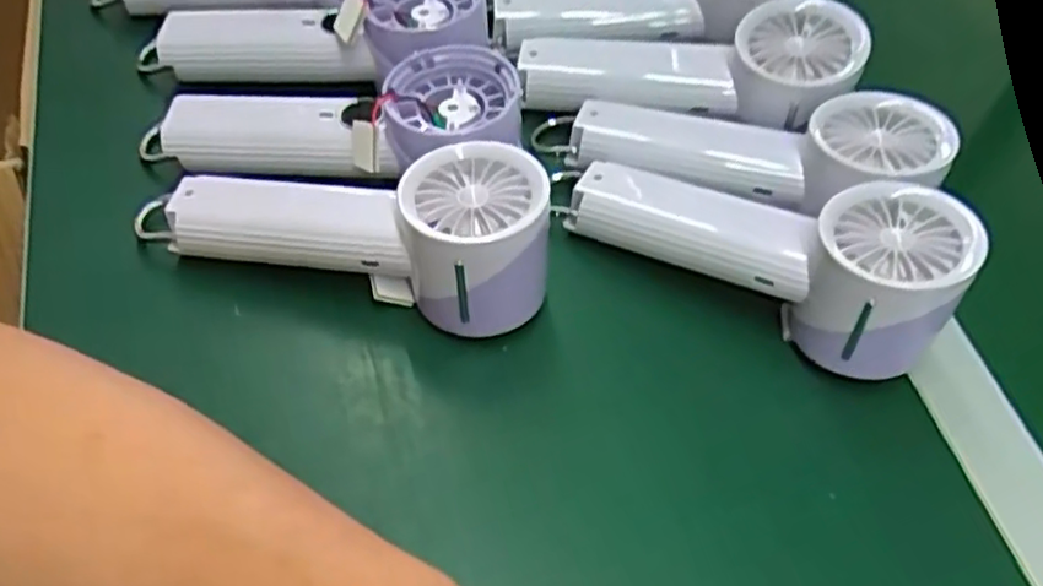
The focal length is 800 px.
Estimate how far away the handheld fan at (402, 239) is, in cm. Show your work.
Opposite edges: (136, 236), (548, 236)
Real size ≈ 18.5 cm
Size in the image = 548 − 136 = 412 px
Depth = focal length × real size ÷ size in the image = 800 × 18.5 ÷ 412 = 35.9 cm
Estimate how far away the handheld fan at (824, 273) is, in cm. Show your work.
Opposite edges: (594, 163), (930, 345)
Real size ≈ 17.3 cm
Size in the image = √((930 − 594)² + (345 − 163)²) = 382 px
Depth = focal length × real size ÷ size in the image = 800 × 17.3 ÷ 382 = 36.2 cm
